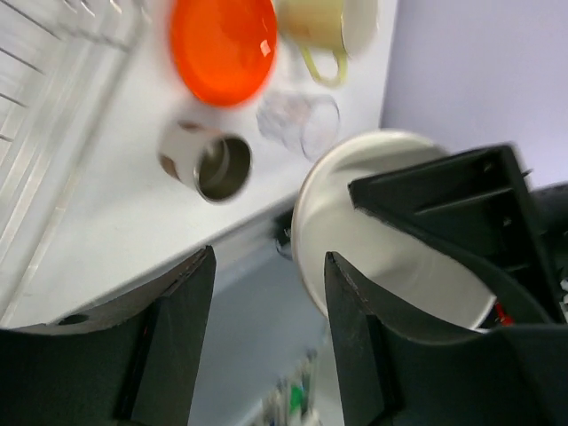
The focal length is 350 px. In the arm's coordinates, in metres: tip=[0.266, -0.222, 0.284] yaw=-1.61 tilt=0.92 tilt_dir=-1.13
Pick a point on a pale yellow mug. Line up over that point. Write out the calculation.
Pale yellow mug: at (342, 27)
Where the gripper would land: (47, 136)
Gap right in the picture ≈ 0.282 m
Gap up in the picture ≈ 0.086 m
Picture right, in the arm's axes = (cos(yaw), sin(yaw)) = (cos(-1.61), sin(-1.61)) = (-0.039, -0.999)
Picture up, in the arm's axes = (-sin(yaw), cos(yaw)) = (0.999, -0.039)
Move = gap right × picture right + gap up × picture up = 0.282 × (-0.039, -0.999) + 0.086 × (0.999, -0.039) = (0.075, -0.285) m
Goal = tip + move = (0.266, -0.222) + (0.075, -0.285) = (0.341, -0.507) m
Length of the move = √(0.075² + (-0.285)²) = 0.295 m
Lined up before the move (within 0.02 m)? 0.295 ≥ 0.02, so no
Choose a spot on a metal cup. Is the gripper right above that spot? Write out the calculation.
Metal cup: at (217, 168)
Where the gripper would land: (47, 136)
Gap right in the picture ≈ 0.157 m
Gap up in the picture ≈ -0.066 m
Picture right, in the arm's axes = (cos(yaw), sin(yaw)) = (cos(-1.61), sin(-1.61)) = (-0.039, -0.999)
Picture up, in the arm's axes = (-sin(yaw), cos(yaw)) = (0.999, -0.039)
Move = gap right × picture right + gap up × picture up = 0.157 × (-0.039, -0.999) + (-0.066) × (0.999, -0.039) = (-0.072, -0.154) m
Goal = tip + move = (0.266, -0.222) + (-0.072, -0.154) = (0.194, -0.376) m
Length of the move = √((-0.072)² + (-0.154)²) = 0.170 m
Lined up (within 0.02 m)? 0.170 ≥ 0.02, so no
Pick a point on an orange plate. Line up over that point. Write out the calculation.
Orange plate: at (222, 39)
Where the gripper would land: (47, 136)
Gap right in the picture ≈ 0.198 m
Gap up in the picture ≈ 0.073 m
Picture right, in the arm's axes = (cos(yaw), sin(yaw)) = (cos(-1.61), sin(-1.61)) = (-0.039, -0.999)
Picture up, in the arm's axes = (-sin(yaw), cos(yaw)) = (0.999, -0.039)
Move = gap right × picture right + gap up × picture up = 0.198 × (-0.039, -0.999) + 0.073 × (0.999, -0.039) = (0.065, -0.201) m
Goal = tip + move = (0.266, -0.222) + (0.065, -0.201) = (0.331, -0.423) m
Length of the move = √(0.065² + (-0.201)²) = 0.211 m
Lined up before the move (within 0.02 m)? 0.211 ≥ 0.02, so no
